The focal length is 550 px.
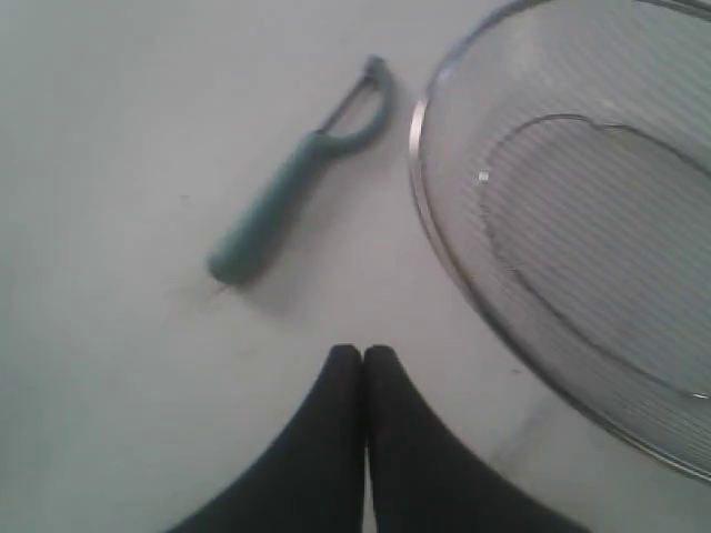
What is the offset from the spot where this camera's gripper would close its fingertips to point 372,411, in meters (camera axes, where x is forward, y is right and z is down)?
(-0.029, 0.004, -0.004)

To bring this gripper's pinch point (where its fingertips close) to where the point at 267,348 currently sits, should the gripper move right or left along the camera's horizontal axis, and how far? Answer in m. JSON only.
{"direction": "left", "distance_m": 0.046}

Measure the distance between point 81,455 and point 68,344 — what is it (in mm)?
56

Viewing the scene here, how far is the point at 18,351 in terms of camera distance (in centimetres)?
28.8

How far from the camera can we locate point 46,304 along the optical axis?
0.966ft

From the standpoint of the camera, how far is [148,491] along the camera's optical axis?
275 millimetres

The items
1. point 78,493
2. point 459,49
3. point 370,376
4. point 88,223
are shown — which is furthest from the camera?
point 459,49

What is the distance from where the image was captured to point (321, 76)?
33.2 cm

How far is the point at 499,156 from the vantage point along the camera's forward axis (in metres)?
0.325

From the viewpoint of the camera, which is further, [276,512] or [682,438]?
[682,438]

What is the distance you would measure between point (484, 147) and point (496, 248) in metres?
0.061

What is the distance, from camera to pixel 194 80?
329 mm

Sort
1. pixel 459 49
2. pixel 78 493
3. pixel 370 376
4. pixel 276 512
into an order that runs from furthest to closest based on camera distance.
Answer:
pixel 459 49, pixel 78 493, pixel 370 376, pixel 276 512

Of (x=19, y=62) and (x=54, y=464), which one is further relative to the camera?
(x=19, y=62)

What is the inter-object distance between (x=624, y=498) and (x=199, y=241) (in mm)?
265

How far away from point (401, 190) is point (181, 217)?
0.413ft

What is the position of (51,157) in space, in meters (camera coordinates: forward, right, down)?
(0.314, -0.172, -0.049)

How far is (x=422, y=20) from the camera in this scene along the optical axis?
34.3 cm

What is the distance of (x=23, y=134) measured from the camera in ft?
1.040

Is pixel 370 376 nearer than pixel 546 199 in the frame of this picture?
Yes

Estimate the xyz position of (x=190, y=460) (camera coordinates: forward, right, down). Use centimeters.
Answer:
(28.0, -8.3, 11.0)

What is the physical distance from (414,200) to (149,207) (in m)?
0.150

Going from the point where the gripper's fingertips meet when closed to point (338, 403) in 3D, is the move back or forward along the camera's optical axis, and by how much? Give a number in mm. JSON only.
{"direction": "back", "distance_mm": 30}

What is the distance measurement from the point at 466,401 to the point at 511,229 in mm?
100

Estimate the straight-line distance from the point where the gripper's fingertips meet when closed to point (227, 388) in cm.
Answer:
18.6

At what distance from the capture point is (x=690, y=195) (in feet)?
1.064

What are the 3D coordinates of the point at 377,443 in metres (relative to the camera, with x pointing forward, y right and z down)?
(0.078, 0.003, 0.029)
